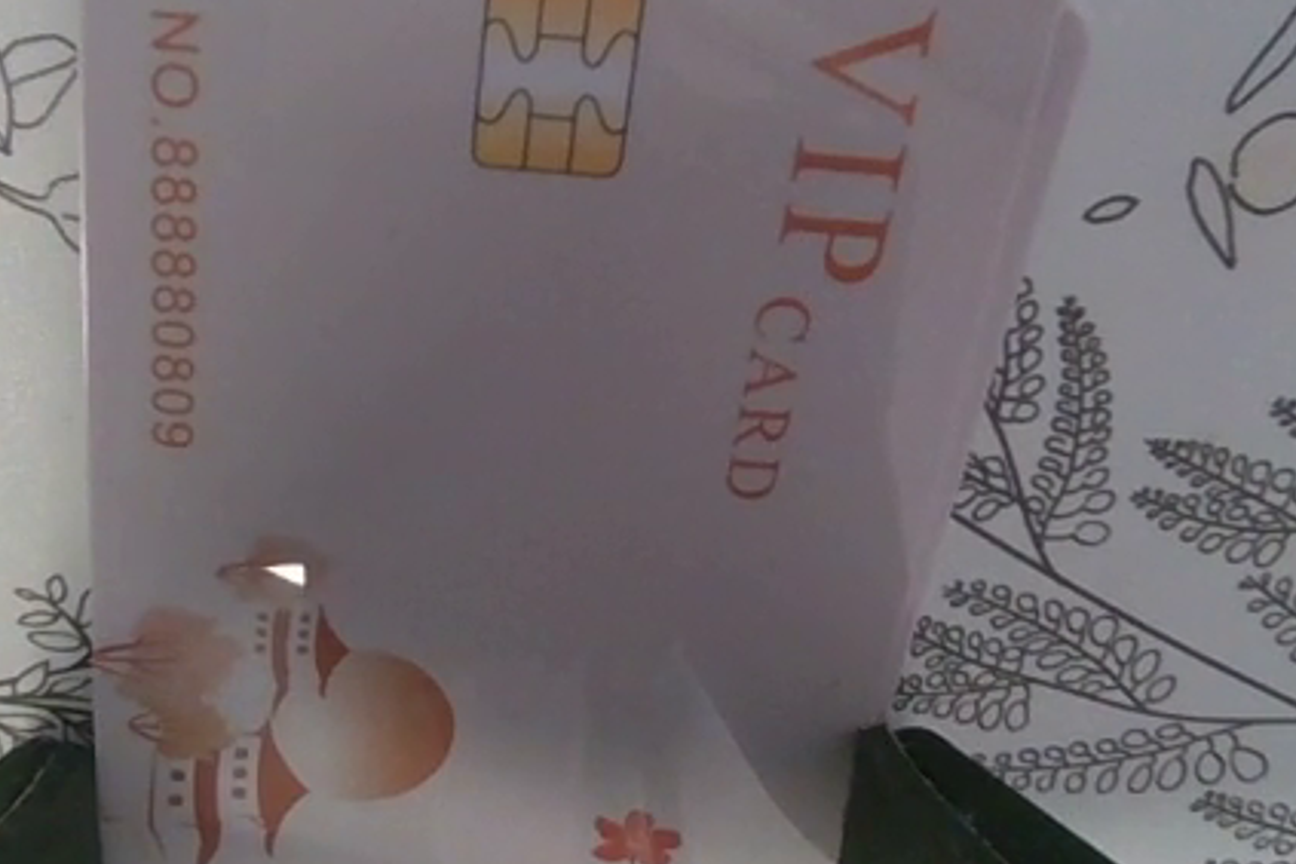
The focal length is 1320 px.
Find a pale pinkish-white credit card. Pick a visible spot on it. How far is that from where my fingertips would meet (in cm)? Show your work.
Where the fingertips would meet: at (488, 807), depth ~ 9.5 cm
Pale pinkish-white credit card: at (568, 157), depth ~ 7.6 cm
Forward = object depth - fingertip depth = 7.6 - 9.5 = -1.9 cm
Right of the fingertips ~ 0.4 cm
Down from the fingertips ~ -4.4 cm
Distance = sqrt(forward**2 + right**2 + down**2) = sqrt((-1.9)**2 + 0.4**2 + (-4.4)**2) = 4.8 cm
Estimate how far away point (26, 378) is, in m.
0.08
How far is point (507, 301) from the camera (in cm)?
7.9
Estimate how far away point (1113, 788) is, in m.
0.10
